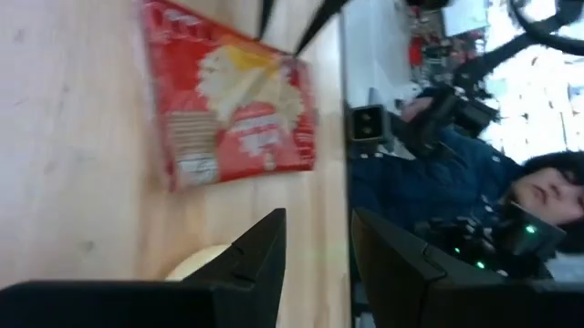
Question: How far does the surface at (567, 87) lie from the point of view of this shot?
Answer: 2931 millimeters

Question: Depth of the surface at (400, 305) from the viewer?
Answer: 70 millimeters

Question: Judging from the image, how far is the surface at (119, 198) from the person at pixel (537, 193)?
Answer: 881 millimeters

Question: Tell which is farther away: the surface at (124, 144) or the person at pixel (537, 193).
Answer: The person at pixel (537, 193)

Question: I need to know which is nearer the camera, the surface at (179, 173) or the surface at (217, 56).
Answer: The surface at (179, 173)

